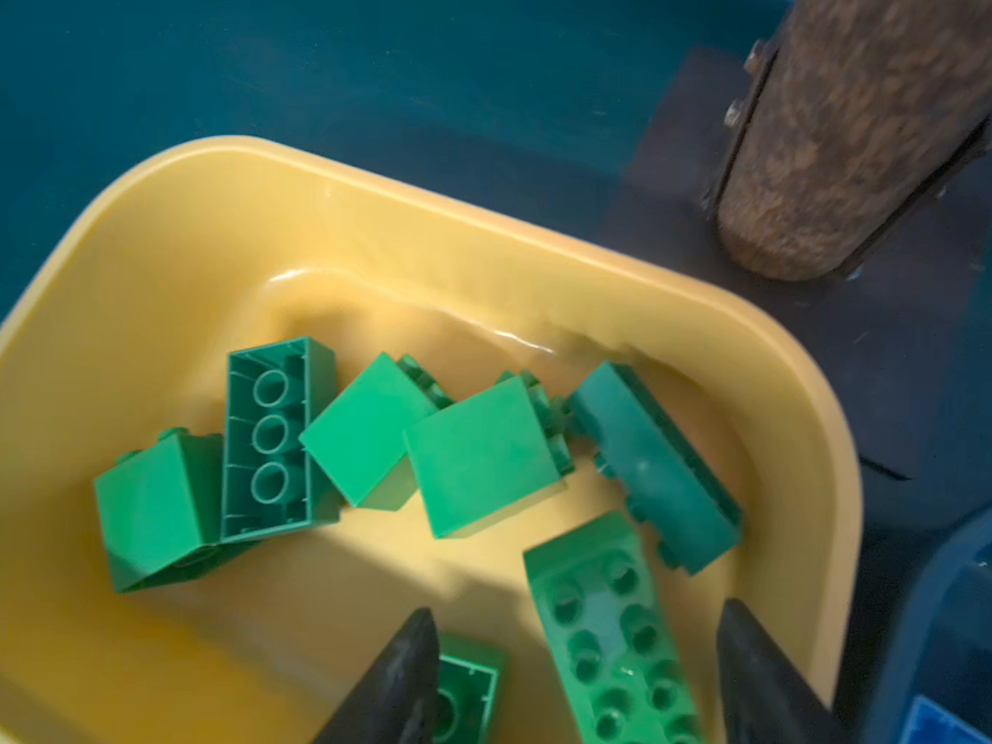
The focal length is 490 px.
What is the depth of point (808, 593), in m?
0.117
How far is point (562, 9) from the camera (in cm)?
25.0
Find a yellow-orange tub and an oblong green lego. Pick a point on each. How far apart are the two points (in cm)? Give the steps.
Yellow-orange tub: pixel (390, 226), depth ~ 16.5 cm
Oblong green lego: pixel (612, 667), depth ~ 12.2 cm
Offset across the image ~ 13.4 cm
Depth offset = 16.5 - 12.2 = 4.3 cm
Total distance = sqrt(offset across the image**2 + depth offset**2) = sqrt(13.4**2 + 4.3**2) = 14.1 cm
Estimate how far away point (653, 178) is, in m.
0.217
